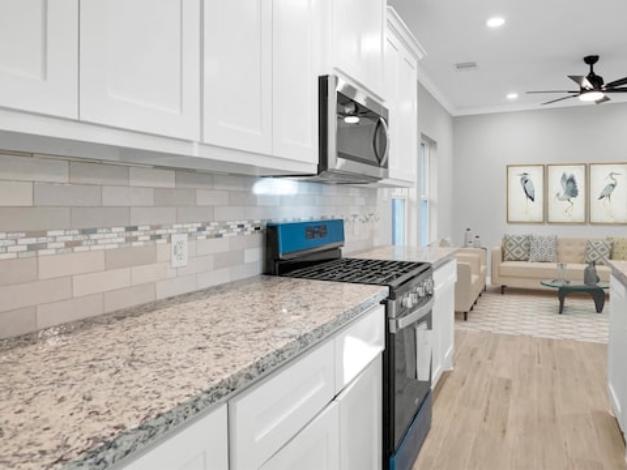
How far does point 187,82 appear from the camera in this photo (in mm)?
1211

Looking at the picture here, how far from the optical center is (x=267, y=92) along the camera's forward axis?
1547mm

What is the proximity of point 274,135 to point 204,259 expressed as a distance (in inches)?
20.6

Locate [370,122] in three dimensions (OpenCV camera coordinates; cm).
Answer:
(29, -57, 229)

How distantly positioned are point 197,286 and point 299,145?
64cm

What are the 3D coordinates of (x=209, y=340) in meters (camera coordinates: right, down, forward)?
(-0.24, 0.24, 1.08)

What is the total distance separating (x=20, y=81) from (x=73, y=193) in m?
0.46

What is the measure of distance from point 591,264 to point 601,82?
201 centimetres

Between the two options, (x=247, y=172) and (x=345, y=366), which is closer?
(x=345, y=366)

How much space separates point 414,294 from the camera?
2008 millimetres

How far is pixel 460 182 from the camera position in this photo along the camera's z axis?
734cm

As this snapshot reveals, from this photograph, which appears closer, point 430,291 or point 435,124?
point 430,291

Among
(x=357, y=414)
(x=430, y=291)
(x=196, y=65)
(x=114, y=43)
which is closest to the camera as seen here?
(x=114, y=43)

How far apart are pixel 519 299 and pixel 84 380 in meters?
6.08

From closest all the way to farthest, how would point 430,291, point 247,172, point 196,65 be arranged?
1. point 196,65
2. point 247,172
3. point 430,291

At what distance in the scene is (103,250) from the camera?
1.34m

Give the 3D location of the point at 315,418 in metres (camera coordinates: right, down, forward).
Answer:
(0.01, 0.48, 1.20)

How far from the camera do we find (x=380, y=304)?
1710 mm

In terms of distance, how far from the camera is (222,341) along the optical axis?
1068mm

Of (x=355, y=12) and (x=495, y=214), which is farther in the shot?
(x=495, y=214)

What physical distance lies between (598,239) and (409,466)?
561 centimetres

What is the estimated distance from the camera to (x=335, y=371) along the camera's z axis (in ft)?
4.33

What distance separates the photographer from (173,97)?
1.17 m
